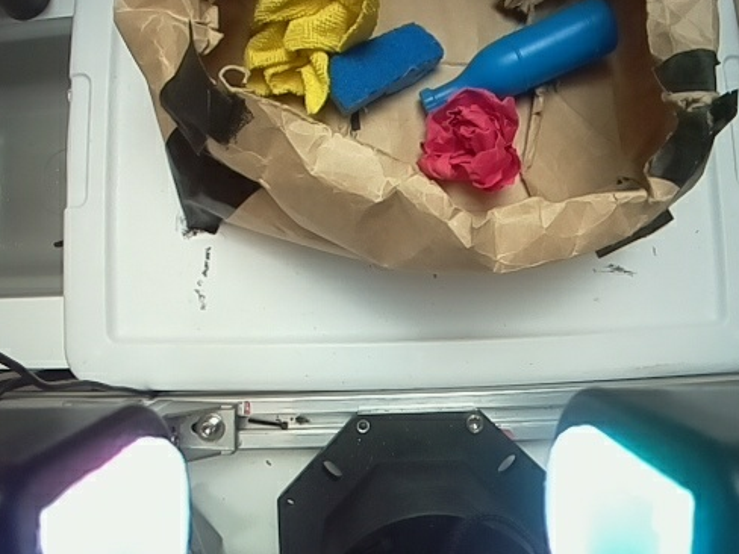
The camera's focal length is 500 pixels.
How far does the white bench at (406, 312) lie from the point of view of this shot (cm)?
Close to 27.7 cm.

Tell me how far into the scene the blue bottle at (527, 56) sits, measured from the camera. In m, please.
The camera is 0.263 m from the blue bottle at (527, 56).

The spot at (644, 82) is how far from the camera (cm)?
It's roughly 27.5 cm from the lens.

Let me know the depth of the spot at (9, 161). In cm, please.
Roughly 28.5 cm.

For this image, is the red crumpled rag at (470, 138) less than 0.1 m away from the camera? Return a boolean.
false

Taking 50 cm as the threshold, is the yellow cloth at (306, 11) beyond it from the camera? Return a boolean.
false

